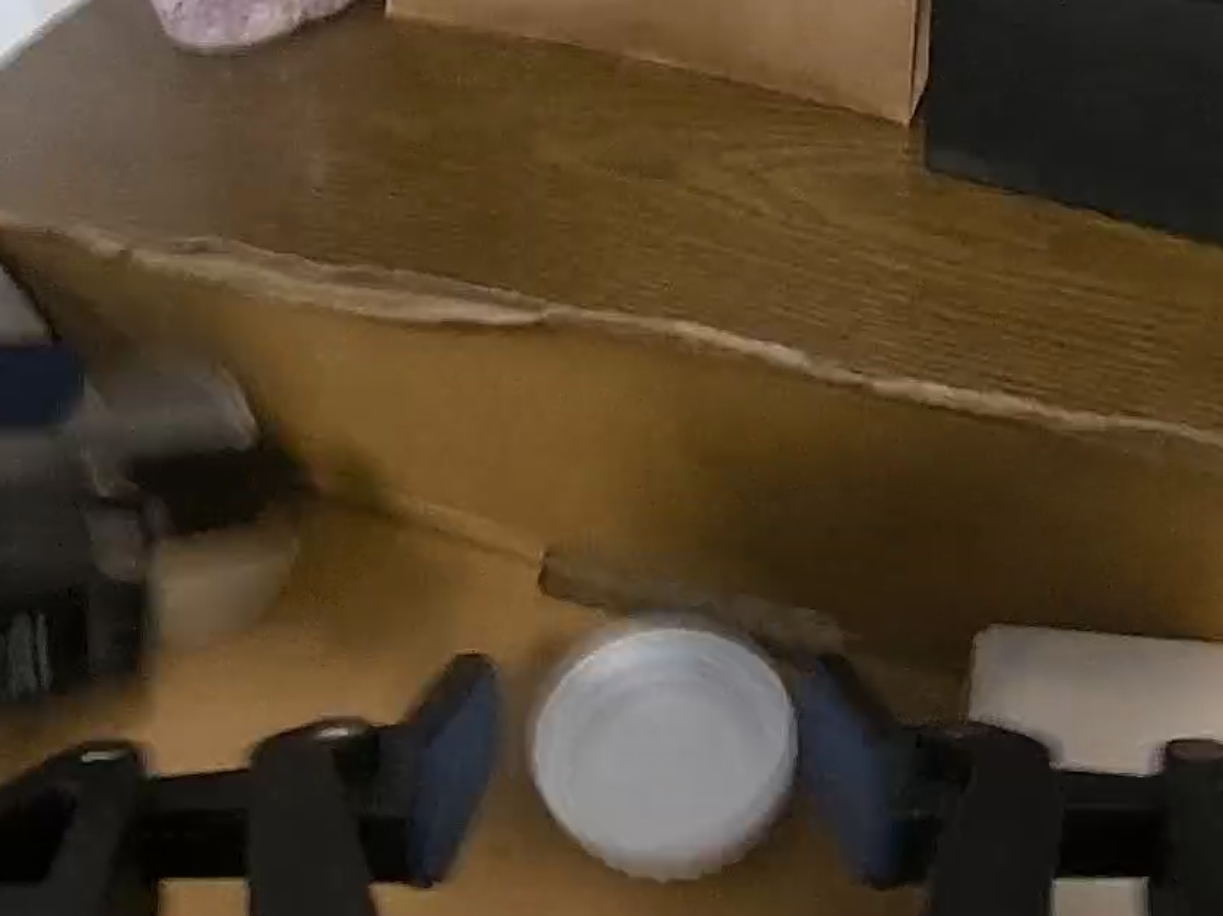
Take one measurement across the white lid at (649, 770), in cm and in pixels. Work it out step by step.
True size ~ 3.6 cm
Edges: (596, 855), (734, 638)
Size in pixels = sqrt((734 - 596)**2 + (855 - 638)**2) = 257 px
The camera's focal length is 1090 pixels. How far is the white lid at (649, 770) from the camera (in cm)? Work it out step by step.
Distance from the camera = focal length * true size / size in pixels = 1090 * 3.6 / 257 = 15.3 cm
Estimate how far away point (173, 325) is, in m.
0.201
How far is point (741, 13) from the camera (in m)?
0.302
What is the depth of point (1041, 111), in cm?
25.8
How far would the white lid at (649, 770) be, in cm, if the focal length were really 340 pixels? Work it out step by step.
Distance from the camera = focal length * true size / size in pixels = 340 * 3.6 / 257 = 4.8 cm
